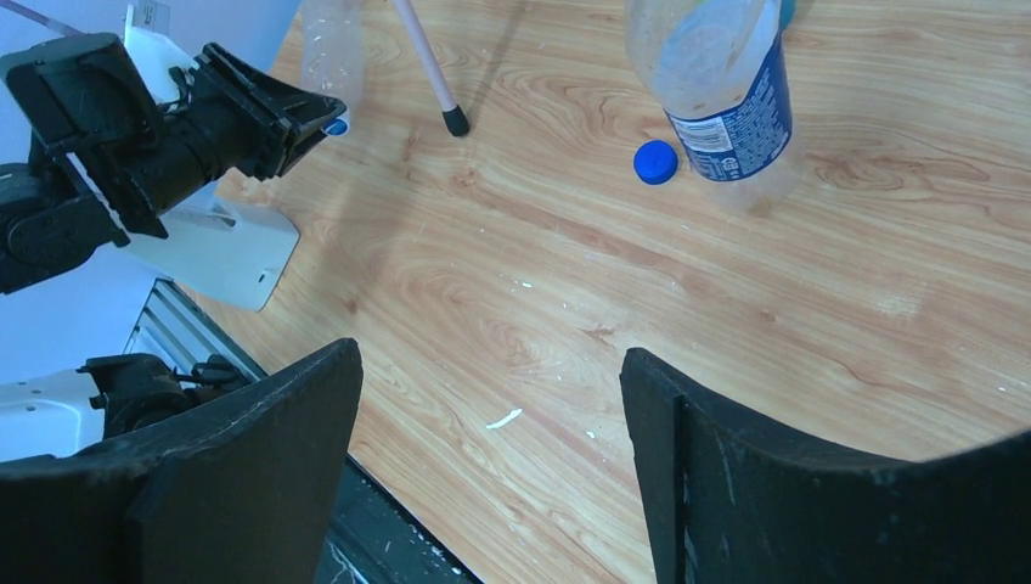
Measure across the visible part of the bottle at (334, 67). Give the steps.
Physical size ≈ 6.8 cm
Edge pixels: (302, 67), (364, 67)
Size in pixels = 364 - 302 = 62 px
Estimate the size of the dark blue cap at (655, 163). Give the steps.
Physical size ≈ 3.2 cm
Edge pixels: (655, 140), (655, 184)
Size in pixels = 184 - 140 = 44 px
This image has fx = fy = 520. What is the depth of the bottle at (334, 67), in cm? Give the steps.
Depth = focal length * physical size / size in pixels = 520 * 6.8 / 62 = 57.0 cm
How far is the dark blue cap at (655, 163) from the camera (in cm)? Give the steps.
Depth = focal length * physical size / size in pixels = 520 * 3.2 / 44 = 37.8 cm
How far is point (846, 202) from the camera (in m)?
0.32
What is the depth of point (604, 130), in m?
0.41
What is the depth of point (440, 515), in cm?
41.4
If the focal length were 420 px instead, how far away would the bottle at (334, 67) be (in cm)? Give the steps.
Depth = focal length * physical size / size in pixels = 420 * 6.8 / 62 = 46.1 cm
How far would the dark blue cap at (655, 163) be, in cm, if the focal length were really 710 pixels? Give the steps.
Depth = focal length * physical size / size in pixels = 710 * 3.2 / 44 = 51.6 cm
